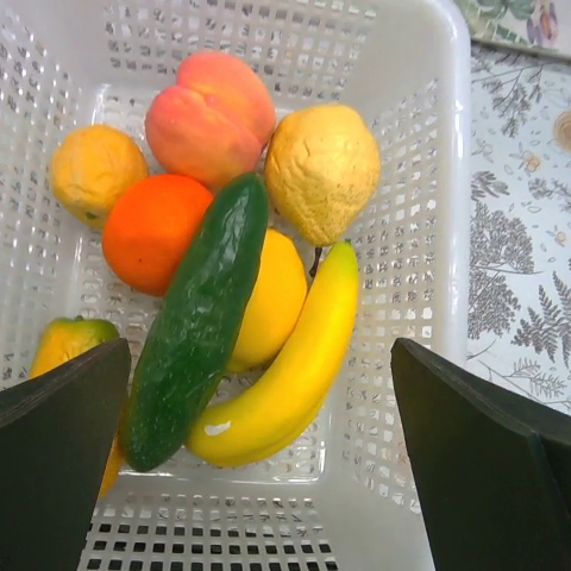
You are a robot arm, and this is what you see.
Q1. Sweeping a sheet leftward across the whole view, which ends up covered last: the yellow fruit at (322, 171) or the lemon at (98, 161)?
A1. The lemon

Q2. Numbering them 1 and 2 from the right in this photo, which gets number 1, the yellow fruit at (322, 171) or the lemon?
A2. The yellow fruit

Q3. If x were measured leftward from the right edge, which of the orange fruit at (156, 217) and the image centre would have the higher x, the centre or the object?
A3. The object

